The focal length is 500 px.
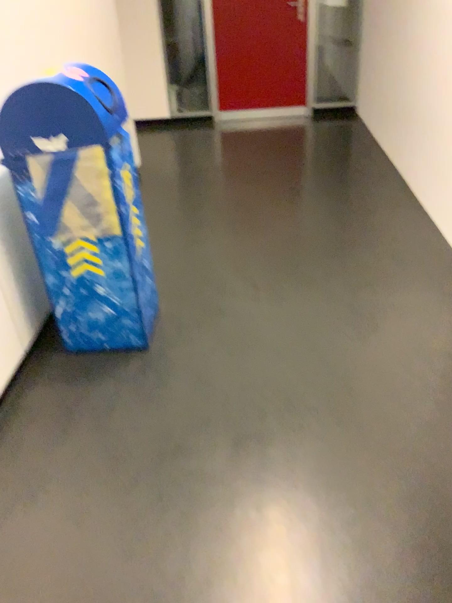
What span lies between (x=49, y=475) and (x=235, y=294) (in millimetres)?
1231

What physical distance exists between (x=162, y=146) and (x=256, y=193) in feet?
5.11

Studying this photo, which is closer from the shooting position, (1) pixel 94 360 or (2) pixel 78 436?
(2) pixel 78 436

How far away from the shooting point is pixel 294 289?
8.29 ft

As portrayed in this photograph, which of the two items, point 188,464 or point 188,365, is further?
point 188,365

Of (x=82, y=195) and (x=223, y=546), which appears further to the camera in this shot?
(x=82, y=195)

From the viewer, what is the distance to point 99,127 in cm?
171

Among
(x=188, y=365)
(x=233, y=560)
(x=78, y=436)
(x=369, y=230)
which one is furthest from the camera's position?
(x=369, y=230)

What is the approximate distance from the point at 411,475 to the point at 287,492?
39cm

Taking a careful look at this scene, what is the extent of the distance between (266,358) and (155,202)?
1.92 metres

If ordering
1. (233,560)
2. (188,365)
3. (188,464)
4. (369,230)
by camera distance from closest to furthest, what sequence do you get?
(233,560) < (188,464) < (188,365) < (369,230)

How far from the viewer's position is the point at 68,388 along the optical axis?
2002 millimetres

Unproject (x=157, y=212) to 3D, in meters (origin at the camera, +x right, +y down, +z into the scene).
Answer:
(-0.46, -0.57, 3.48)

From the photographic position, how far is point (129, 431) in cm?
179

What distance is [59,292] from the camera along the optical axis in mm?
2059

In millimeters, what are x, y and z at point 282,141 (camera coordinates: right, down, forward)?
(554, -1478, 4840)

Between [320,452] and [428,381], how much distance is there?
0.55m

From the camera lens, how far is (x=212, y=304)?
97.1 inches

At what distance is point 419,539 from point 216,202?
262cm

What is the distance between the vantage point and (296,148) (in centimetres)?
461

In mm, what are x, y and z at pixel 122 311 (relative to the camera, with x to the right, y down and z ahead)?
(-421, 65, 2064)

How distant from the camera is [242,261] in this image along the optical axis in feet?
9.22

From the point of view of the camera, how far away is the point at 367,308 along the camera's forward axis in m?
2.34
